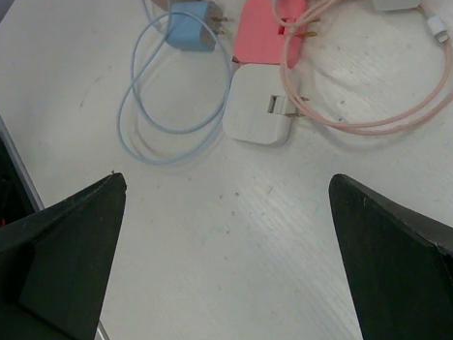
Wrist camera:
fingertip plane to the white plug at pixel column 259, row 111 (cm): 12.8
the white plug at pixel column 259, row 111 side relative to gripper (left/right): right
